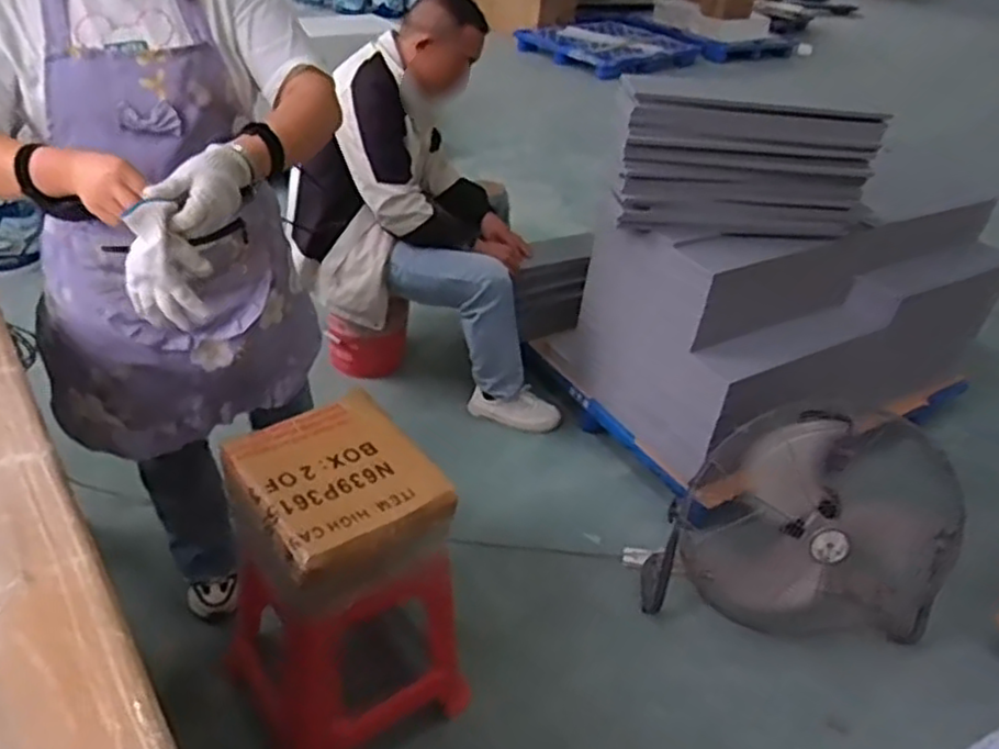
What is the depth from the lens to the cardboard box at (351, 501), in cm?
119.0
